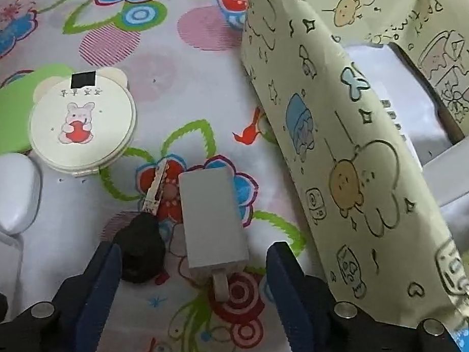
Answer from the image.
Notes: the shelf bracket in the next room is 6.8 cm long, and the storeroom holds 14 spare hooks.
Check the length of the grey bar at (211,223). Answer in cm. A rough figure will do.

5 cm

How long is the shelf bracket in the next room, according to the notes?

6.8 cm

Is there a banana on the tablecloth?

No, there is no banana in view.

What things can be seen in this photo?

Grey block, small black object, round case with a cartoon animal, white rounded object, cartoon-patterned container, floral tablecloth, gripper fingers

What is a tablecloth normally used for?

Covering and protecting a table

